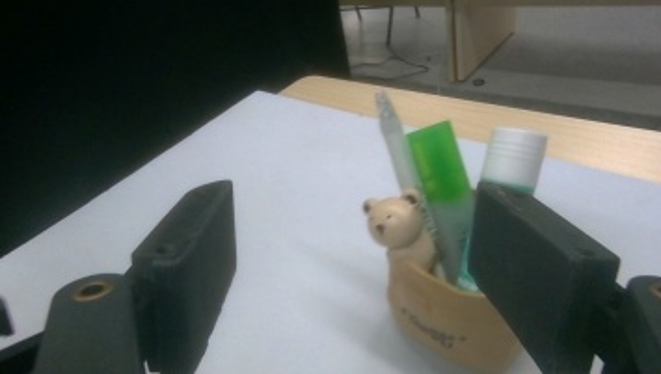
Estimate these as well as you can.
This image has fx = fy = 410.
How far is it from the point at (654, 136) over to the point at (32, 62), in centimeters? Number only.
94.3
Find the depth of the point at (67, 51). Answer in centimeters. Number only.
76.8
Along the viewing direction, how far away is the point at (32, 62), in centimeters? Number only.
73.0
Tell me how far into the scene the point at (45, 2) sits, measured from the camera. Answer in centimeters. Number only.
72.2
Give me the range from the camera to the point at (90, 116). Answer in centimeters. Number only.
83.1
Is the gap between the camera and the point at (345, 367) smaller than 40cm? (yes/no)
Yes.
